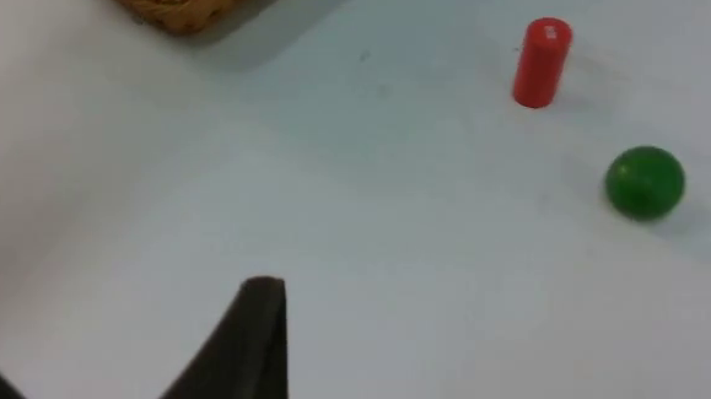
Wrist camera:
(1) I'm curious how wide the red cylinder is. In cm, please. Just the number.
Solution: 2.9
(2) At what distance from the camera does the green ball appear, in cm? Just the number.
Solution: 43.4
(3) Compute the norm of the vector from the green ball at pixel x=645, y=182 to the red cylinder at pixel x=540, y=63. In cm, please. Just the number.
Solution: 10.0
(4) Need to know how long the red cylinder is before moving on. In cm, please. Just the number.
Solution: 6.4
